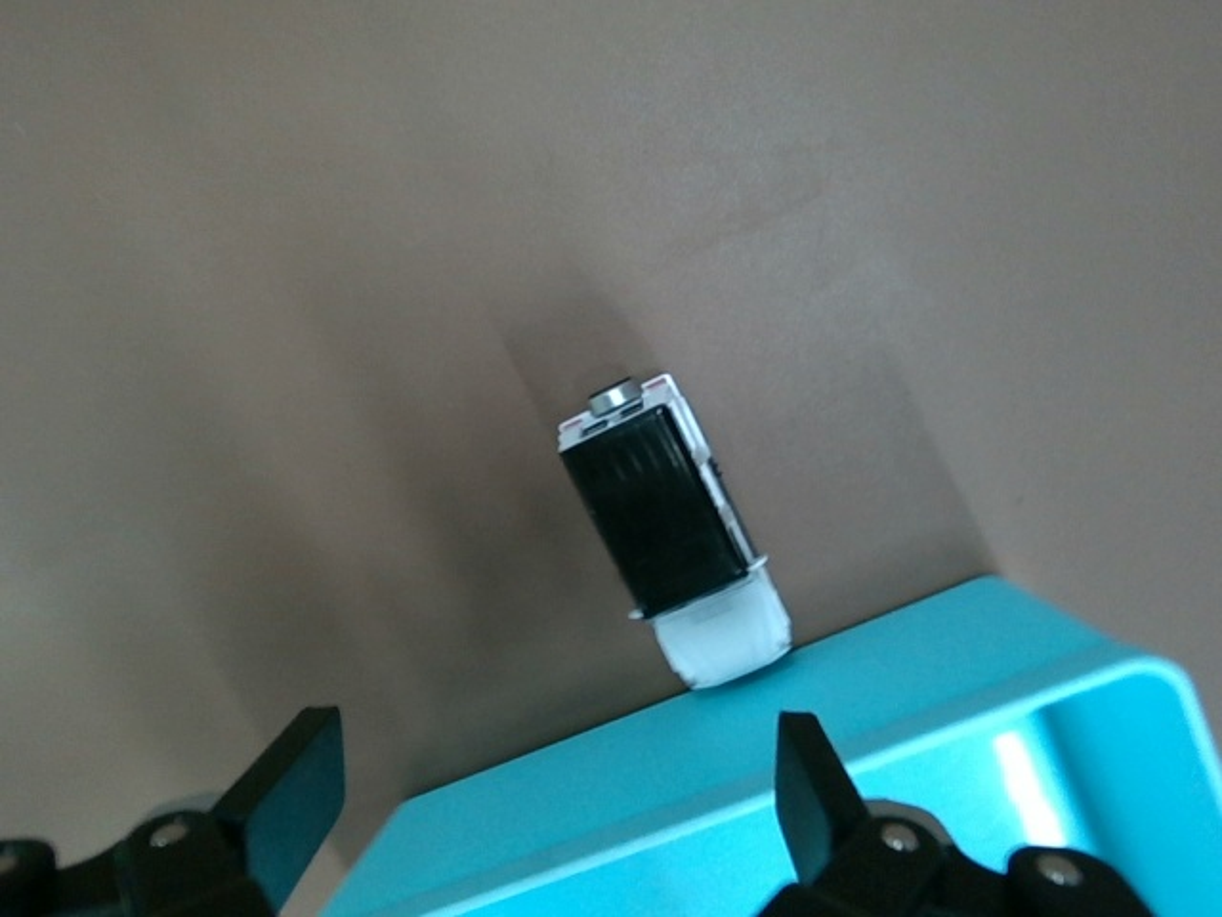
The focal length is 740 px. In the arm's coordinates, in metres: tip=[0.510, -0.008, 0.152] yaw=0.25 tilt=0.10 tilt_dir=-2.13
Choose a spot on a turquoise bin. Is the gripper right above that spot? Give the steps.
Turquoise bin: at (974, 705)
Going straight down, the gripper lands at: (605, 566)
Offset right in the picture ≈ 0.115 m
Offset up in the picture ≈ -0.026 m
Picture right, in the arm's axes = (cos(yaw), sin(yaw)) = (cos(0.25), sin(0.25)) = (0.969, 0.247)
Picture up, in the arm's axes = (-sin(yaw), cos(yaw)) = (-0.247, 0.969)
Move = offset right × picture right + offset up × picture up = 0.115 × (0.969, 0.247) + (-0.026) × (-0.247, 0.969) = (0.118, 0.003) m
New position = tip + move = (0.510, -0.008) + (0.118, 0.003) = (0.628, -0.005) m
Length of the move = √(0.118² + 0.003²) = 0.118 m
Lined up (within 0.02 m)? 0.118 ≥ 0.02, so no
